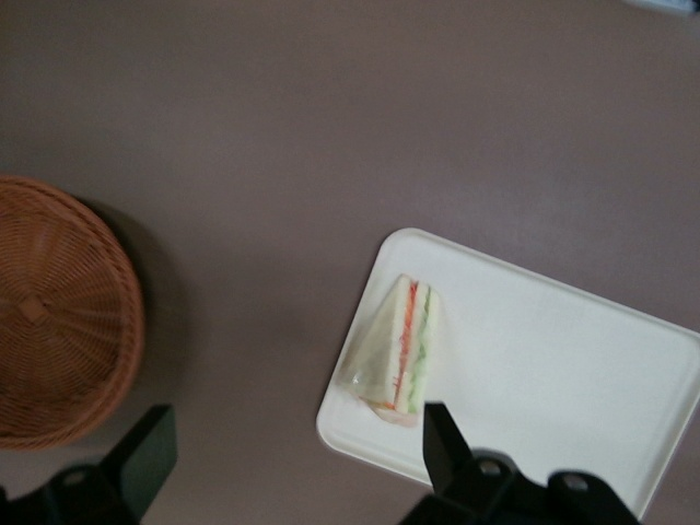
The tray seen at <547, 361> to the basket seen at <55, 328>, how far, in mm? around 557 mm
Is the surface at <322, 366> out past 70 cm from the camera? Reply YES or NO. NO
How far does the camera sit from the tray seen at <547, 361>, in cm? around 46.2 cm
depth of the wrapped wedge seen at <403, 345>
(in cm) around 45.5 cm
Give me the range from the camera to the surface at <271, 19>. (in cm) around 45.0 cm
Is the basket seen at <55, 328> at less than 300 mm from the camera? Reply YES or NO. NO
